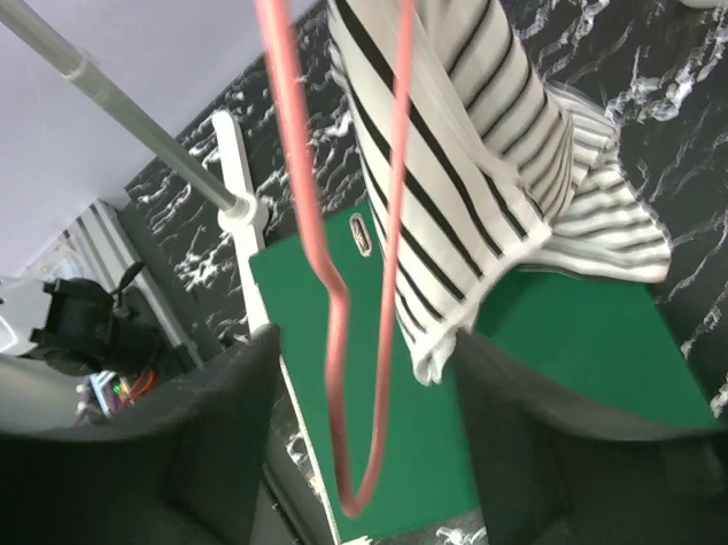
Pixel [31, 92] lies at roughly 578 mm from the camera.
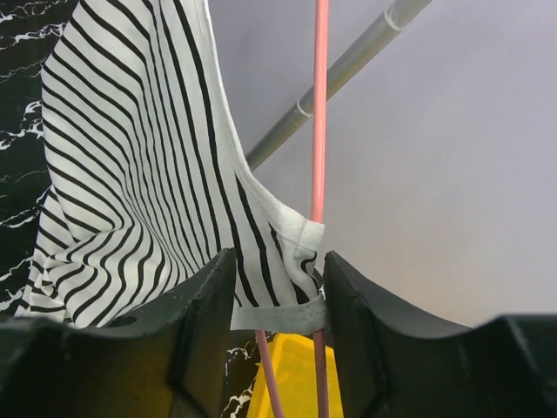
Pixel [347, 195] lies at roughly 503 mm from the camera.
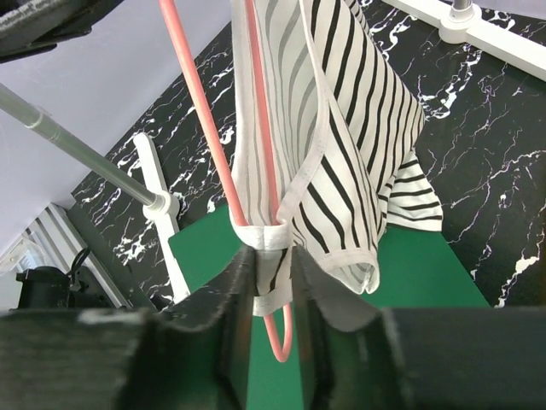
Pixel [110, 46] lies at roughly 638 mm from the camera.
